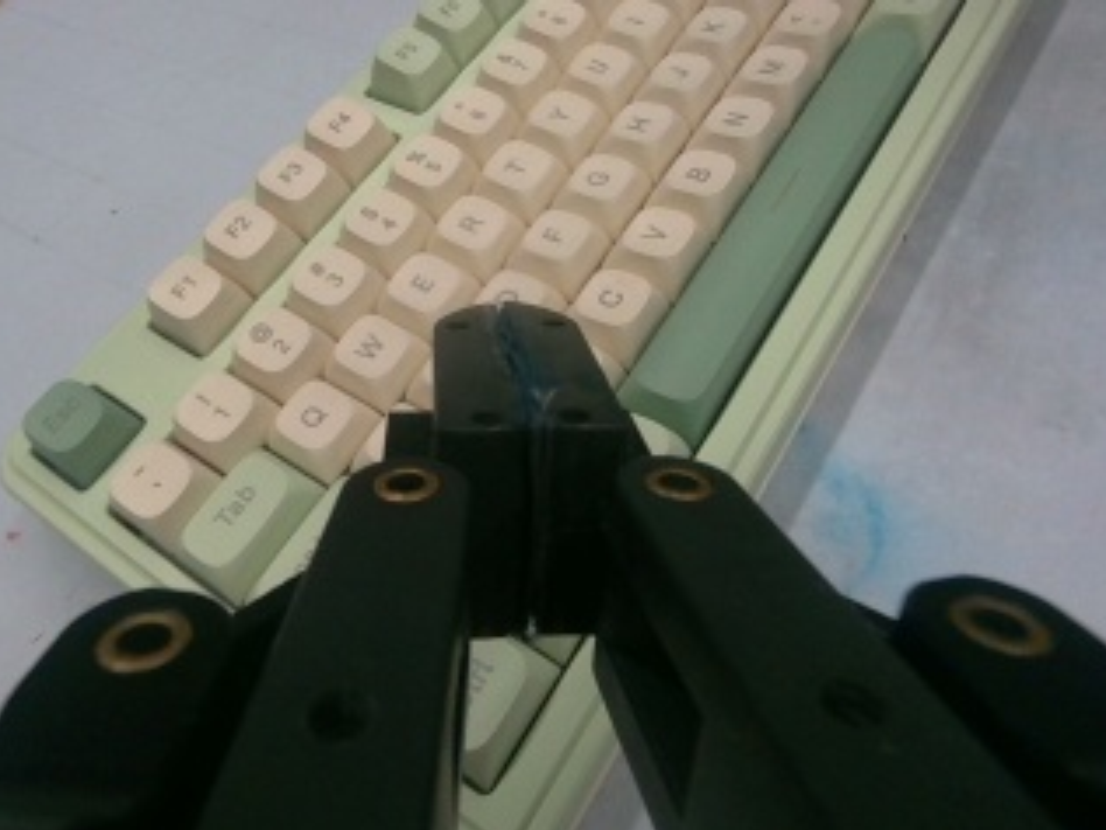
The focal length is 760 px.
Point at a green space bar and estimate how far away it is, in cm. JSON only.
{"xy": [684, 376], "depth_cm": 14.2}
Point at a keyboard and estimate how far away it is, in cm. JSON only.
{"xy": [645, 166], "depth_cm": 17.3}
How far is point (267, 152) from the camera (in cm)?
25.1
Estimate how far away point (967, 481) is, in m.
0.149
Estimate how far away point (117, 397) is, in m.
0.170
